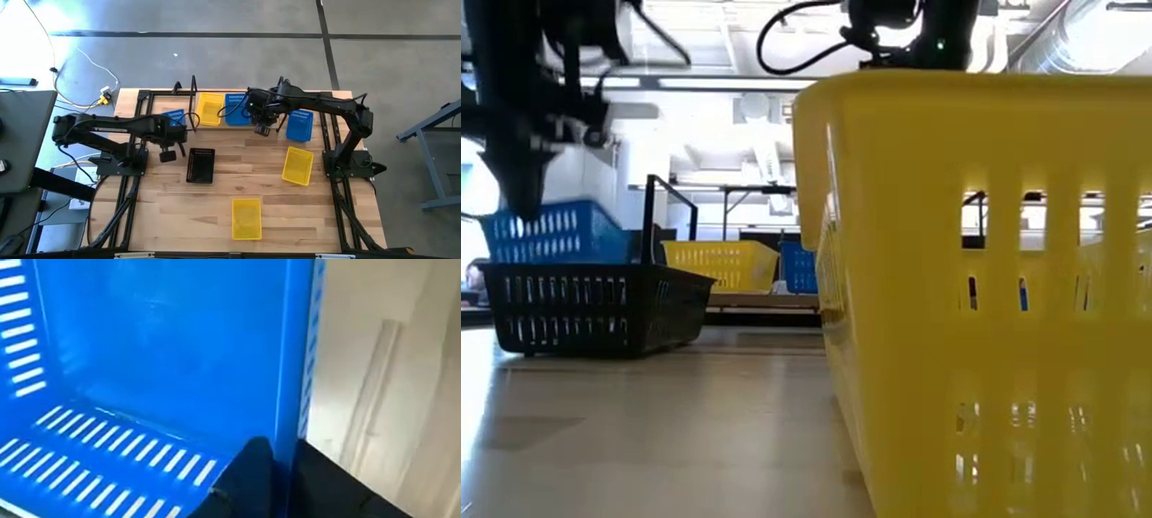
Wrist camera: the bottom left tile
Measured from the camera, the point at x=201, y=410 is 7in away.
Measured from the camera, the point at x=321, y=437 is 9in away.
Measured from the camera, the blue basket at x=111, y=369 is 8in away.
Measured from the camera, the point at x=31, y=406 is 8in away.
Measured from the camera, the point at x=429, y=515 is 8in away.
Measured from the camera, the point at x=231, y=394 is 7in away.
